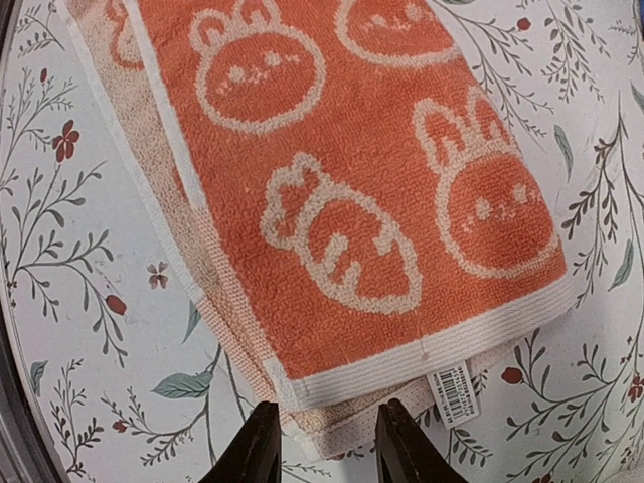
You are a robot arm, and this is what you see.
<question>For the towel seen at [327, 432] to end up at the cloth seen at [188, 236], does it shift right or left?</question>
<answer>Left.</answer>
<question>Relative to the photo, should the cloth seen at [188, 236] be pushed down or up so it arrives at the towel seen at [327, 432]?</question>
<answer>Down.</answer>
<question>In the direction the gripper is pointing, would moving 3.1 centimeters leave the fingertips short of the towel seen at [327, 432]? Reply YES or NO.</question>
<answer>NO.</answer>
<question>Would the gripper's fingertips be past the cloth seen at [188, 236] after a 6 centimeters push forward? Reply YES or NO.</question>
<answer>YES.</answer>
